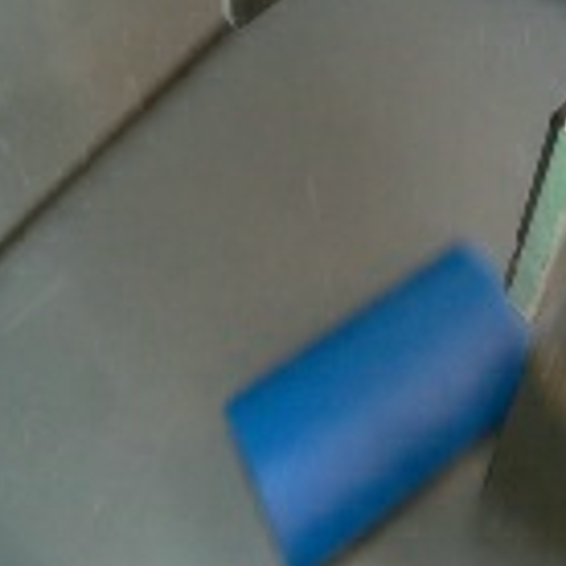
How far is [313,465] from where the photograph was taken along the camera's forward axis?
0.200m

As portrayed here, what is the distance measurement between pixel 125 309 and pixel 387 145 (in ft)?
0.432

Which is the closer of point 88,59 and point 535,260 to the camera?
point 535,260

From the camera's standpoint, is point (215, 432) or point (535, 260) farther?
point (215, 432)

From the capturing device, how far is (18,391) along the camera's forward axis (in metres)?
0.263

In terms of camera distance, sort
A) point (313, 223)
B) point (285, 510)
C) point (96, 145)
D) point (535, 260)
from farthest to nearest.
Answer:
1. point (96, 145)
2. point (313, 223)
3. point (285, 510)
4. point (535, 260)

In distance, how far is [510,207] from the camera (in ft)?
0.919

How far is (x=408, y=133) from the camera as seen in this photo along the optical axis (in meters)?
0.305

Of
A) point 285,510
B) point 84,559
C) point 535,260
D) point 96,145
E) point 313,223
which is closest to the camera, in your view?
point 535,260

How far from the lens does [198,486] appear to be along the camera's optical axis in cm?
23.8

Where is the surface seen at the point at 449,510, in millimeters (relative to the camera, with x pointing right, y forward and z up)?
(59, 225, -60)

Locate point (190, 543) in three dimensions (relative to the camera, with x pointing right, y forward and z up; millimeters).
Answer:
(-32, 230, -68)

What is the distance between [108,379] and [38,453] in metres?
0.032

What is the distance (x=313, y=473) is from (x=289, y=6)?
0.727ft

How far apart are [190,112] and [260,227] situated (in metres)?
0.068

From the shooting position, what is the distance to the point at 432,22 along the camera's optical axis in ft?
1.112

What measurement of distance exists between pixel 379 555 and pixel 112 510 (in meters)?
0.095

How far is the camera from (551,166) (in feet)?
0.369

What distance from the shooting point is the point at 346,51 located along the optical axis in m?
0.333

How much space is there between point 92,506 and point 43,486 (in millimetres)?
20

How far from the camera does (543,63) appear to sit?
319mm

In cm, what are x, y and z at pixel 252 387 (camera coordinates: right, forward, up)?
(-1.0, 22.1, -2.6)

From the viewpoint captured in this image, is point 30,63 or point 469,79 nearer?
point 30,63
